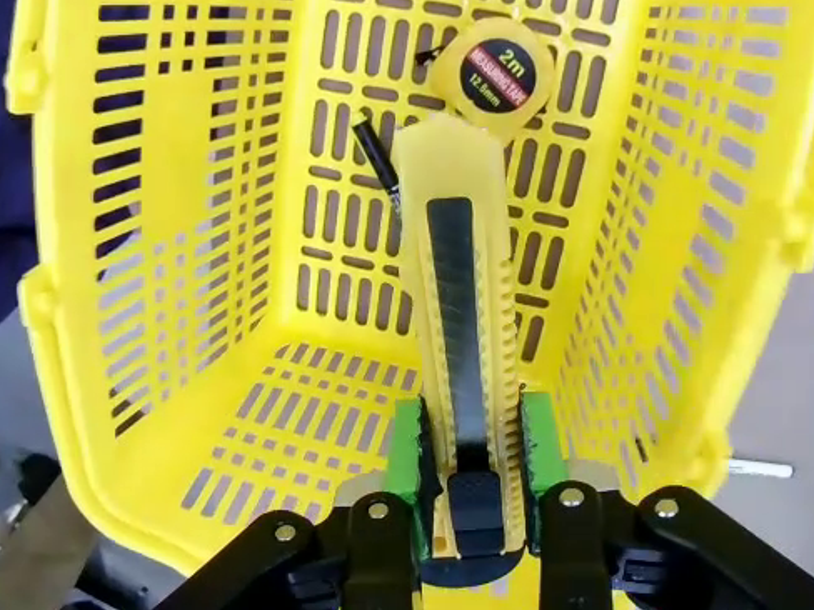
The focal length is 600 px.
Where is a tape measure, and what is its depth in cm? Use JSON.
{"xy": [492, 72], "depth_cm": 30.2}
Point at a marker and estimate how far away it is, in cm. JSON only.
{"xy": [374, 150], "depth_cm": 34.3}
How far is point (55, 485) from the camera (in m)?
1.417
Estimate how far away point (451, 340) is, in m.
0.125
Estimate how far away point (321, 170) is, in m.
0.364
